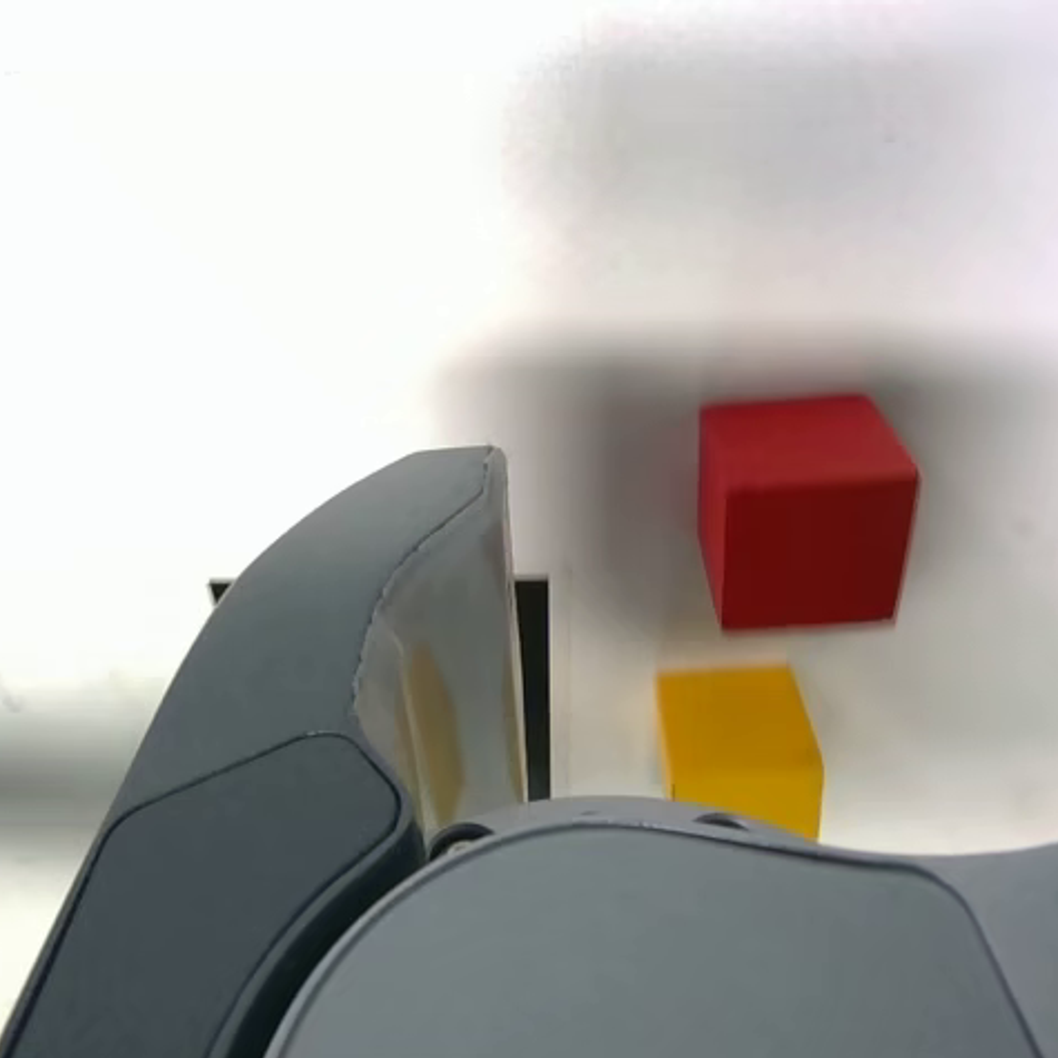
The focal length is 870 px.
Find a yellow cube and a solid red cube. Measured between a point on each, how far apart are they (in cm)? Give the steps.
Yellow cube: at (736, 733), depth ≈ 24.4 cm
Solid red cube: at (809, 477), depth ≈ 18.5 cm
Offset in the image plane ≈ 6.8 cm
Depth offset = 24.4 − 18.5 = 5.9 cm
Total distance = √(offset in the image plane² + depth offset²) = √(6.8² + 5.9²) = 9.0 cm
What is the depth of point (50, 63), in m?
0.18
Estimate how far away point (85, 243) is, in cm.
19.7
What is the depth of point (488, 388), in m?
0.21
